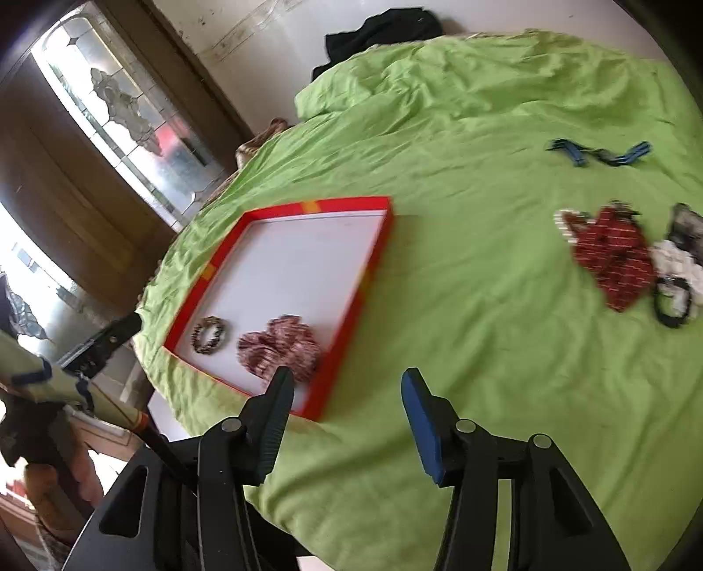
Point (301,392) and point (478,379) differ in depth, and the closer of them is point (478,379).
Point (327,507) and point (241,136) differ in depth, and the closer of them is point (327,507).
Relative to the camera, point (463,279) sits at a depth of 24.0 cm.
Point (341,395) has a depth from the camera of 22.2 cm.
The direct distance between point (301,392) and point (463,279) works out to 17.9 cm.
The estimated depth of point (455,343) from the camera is 20.9 cm.
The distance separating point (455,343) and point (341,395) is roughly 10.6 cm.
